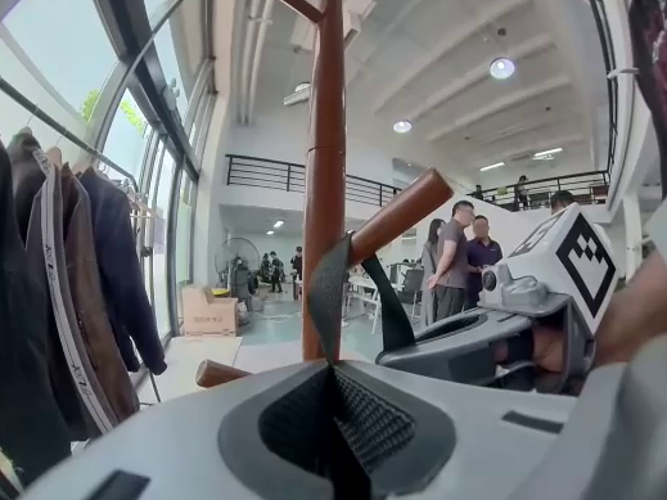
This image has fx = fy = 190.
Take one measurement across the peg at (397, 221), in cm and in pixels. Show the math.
Actual span ≈ 1.6 cm
Edges: (385, 206), (405, 231)
Apparent span = sqrt((405 - 385)^2 + (231 - 206)^2) = 32 px
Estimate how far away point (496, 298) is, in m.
0.128
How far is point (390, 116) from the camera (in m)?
5.003
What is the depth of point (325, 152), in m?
0.131
